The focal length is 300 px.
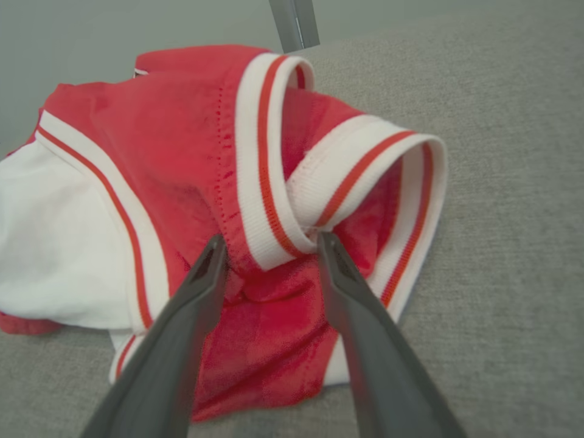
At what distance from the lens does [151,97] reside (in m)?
0.12

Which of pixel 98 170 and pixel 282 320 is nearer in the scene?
pixel 282 320

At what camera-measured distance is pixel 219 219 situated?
0.315 feet

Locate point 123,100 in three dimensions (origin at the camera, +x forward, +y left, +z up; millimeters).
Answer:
(135, 80, 57)

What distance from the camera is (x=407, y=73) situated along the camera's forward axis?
7.79 inches

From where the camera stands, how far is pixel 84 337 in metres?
0.13

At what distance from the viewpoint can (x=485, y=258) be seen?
11.1cm

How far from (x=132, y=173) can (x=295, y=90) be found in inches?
3.11

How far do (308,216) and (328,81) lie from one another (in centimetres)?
16.2

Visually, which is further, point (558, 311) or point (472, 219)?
point (472, 219)

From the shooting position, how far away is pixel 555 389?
0.281 ft

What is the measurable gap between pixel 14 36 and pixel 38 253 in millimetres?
819

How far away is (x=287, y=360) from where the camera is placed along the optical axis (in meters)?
0.10

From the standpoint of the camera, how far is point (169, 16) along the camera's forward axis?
54.6cm

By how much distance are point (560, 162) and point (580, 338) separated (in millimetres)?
73

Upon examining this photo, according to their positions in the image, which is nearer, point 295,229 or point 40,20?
point 295,229

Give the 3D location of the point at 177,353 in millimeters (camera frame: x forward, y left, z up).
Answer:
(68, 27, -32)

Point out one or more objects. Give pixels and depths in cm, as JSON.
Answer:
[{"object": "garment", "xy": [165, 146], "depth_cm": 11.2}]
